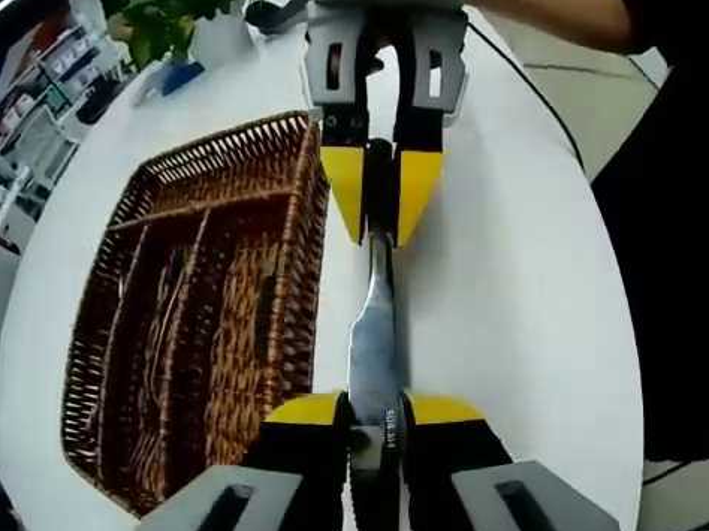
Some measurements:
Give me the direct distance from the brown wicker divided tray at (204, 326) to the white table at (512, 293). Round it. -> 9 inches
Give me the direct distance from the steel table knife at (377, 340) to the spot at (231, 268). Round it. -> 7 inches
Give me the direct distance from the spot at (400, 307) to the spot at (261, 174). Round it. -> 8 inches
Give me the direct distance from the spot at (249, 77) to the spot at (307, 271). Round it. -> 17 inches
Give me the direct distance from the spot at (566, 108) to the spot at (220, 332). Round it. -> 69 inches
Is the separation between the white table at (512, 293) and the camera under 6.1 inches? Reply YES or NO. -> NO
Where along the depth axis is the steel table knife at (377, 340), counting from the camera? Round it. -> 5 inches
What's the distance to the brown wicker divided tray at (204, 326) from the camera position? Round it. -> 9 inches
